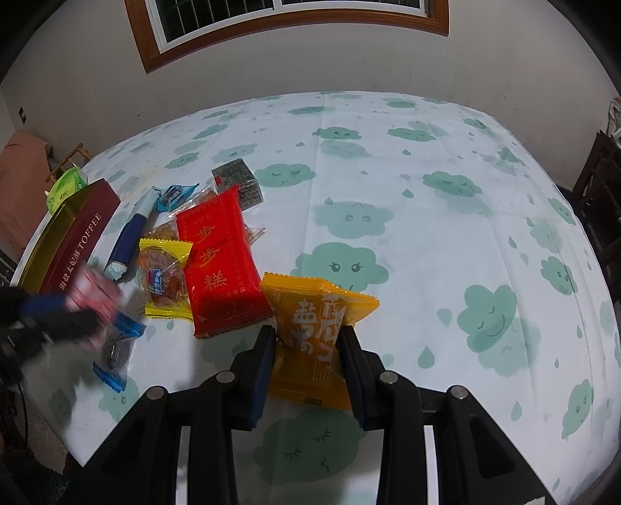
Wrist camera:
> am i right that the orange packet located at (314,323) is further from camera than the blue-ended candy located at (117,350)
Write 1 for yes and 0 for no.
0
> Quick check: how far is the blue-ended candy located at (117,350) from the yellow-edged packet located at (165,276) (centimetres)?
7.8 centimetres
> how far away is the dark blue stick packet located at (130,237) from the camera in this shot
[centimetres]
18.1 centimetres
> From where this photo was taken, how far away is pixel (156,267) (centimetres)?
13.5 centimetres
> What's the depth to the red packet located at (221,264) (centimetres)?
15.3 centimetres
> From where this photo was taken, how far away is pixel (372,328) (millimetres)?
141 millimetres
